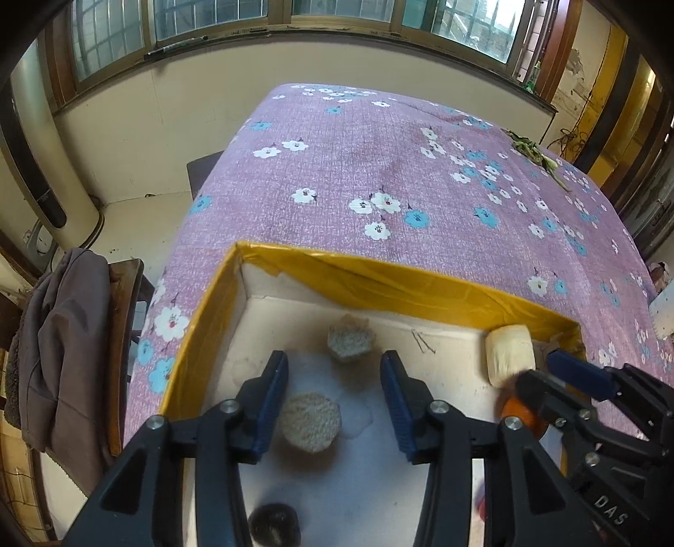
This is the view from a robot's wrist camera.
Q: I want to know how far the spot at <136, 139> is from the camera. (Unit: centimeters)
A: 87.1 cm
Q: In this picture, how far from the camera is the spot at <500, 244>, in centimeters?
A: 20.2 cm
Q: Quick one: how much further out is the spot at <497, 151> than the spot at <505, 375>, in centimeters?
A: 20.3 cm
Q: please estimate depth for the spot at <298, 331>
(Unit: centimeters)
A: 13.6 cm
Q: Identify the one closer to the camera: the spot at <360, 475> or the spot at <306, 120>.
A: the spot at <360, 475>
Q: Tell me the distance between the spot at <505, 375> and the spot at <298, 331>. (Unit: centimeters)
A: 12.1 cm
